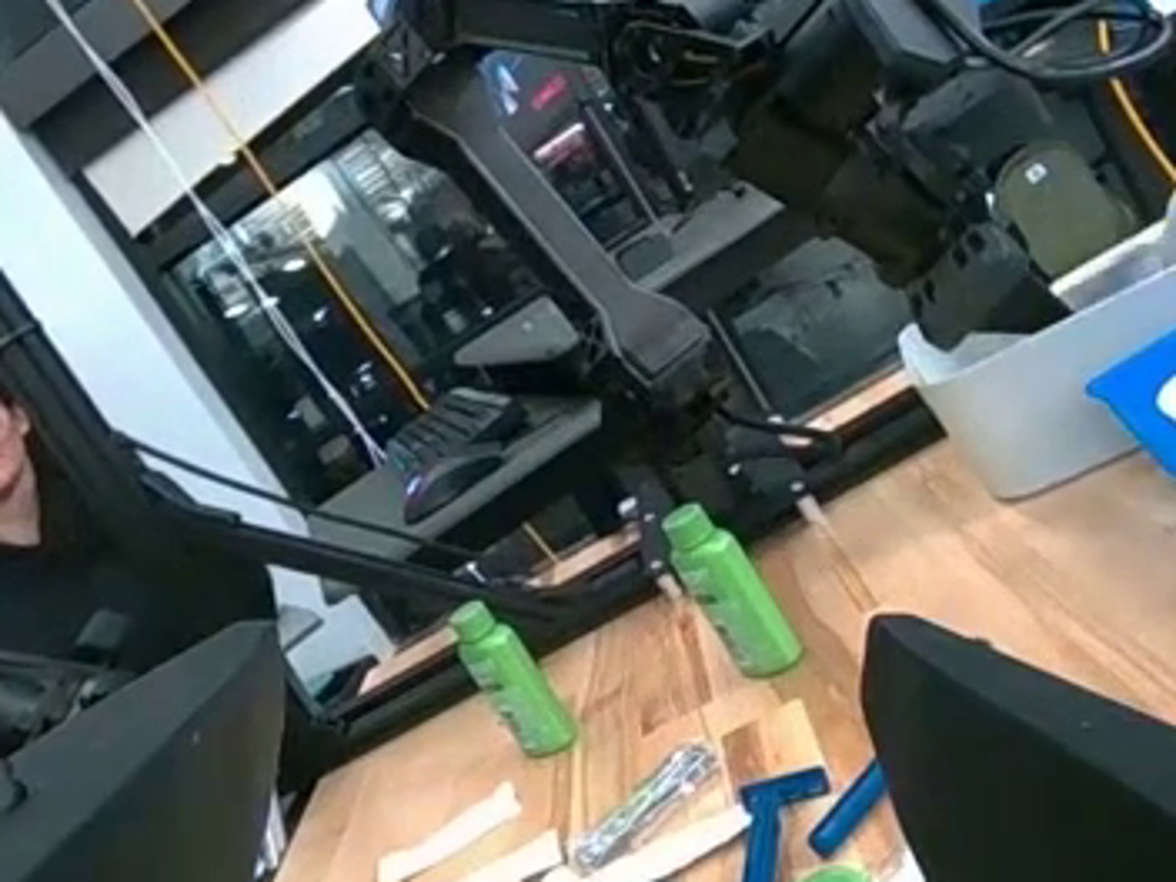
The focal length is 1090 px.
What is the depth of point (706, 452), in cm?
74.7
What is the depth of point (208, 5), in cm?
346.5
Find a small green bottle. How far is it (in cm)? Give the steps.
Pixel: (709, 559)
Endpoints: (676, 509), (779, 669)
Apparent size = sqrt((779 - 676)^2 + (669 - 509)^2) = 190 px
True size: about 10.0 cm
Depth = focal length * true size / apparent size = 1090 * 10.0 / 190 = 57.4 cm
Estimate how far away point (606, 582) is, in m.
0.768
